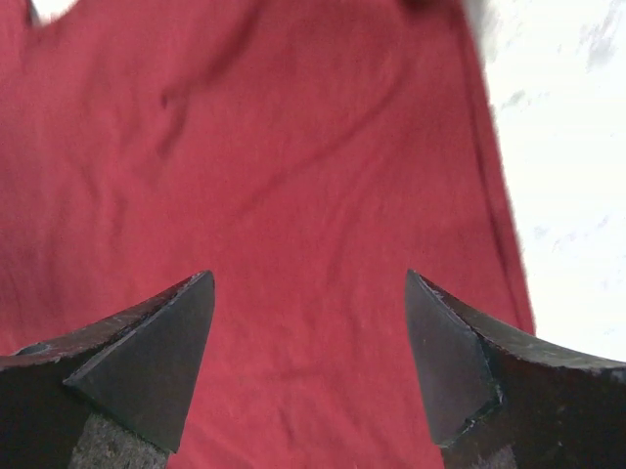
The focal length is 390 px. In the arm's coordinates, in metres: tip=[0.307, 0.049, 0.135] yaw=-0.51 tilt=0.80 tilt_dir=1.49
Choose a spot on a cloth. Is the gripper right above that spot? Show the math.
Cloth: pixel (296, 149)
Going straight down, the gripper lands at: (388, 230)
Gap right in the picture ~ -0.069 m
Gap up in the picture ~ 0.056 m
Picture right, in the arm's axes = (cos(yaw), sin(yaw)) = (cos(-0.51), sin(-0.51)) = (0.873, -0.488)
Picture up, in the arm's axes = (-sin(yaw), cos(yaw)) = (0.488, 0.873)
Move = gap right * picture right + gap up * picture up = -0.069 * (0.873, -0.488) + 0.056 * (0.488, 0.873) = (-0.033, 0.083) m
Goal = tip + move = (0.307, 0.049) + (-0.033, 0.083) = (0.274, 0.132) m
Distance to move = sqrt((-0.033)**2 + 0.083**2) = 0.089 m
Lined up (within 0.02 m)? 0.089 >= 0.02, so no
